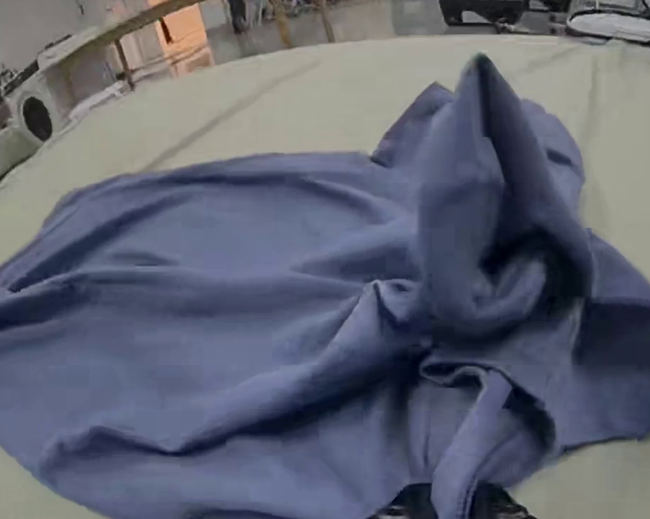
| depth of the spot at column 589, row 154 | 0.280 m. |
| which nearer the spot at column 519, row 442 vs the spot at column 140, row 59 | The spot at column 519, row 442. |
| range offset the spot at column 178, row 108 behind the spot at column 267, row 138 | 0.274 m. |
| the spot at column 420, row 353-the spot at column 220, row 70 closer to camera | The spot at column 420, row 353. |
